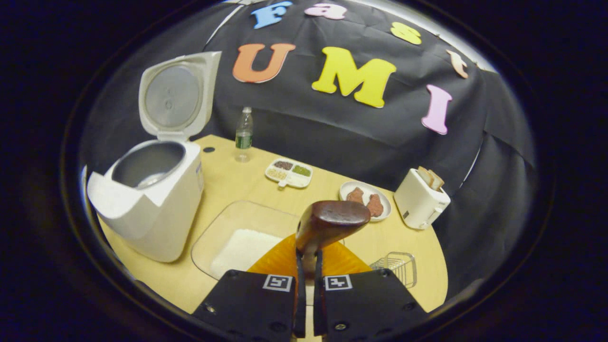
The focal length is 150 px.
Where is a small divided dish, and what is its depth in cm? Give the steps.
Position in the image: (290, 172)
Endpoints: (267, 167), (310, 180)
Apparent size = √((310 − 267)² + (180 − 167)²) = 45 px
Real size ≈ 16.5 cm
Distance = focal length × real size / apparent size = 150 × 16.5 / 45 = 55.0 cm
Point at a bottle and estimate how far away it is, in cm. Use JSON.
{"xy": [245, 122], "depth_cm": 47.4}
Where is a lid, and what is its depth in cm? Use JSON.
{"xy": [191, 95], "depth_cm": 21.4}
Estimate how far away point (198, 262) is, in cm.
18.8
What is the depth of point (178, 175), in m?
0.19
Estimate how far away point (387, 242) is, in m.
0.35
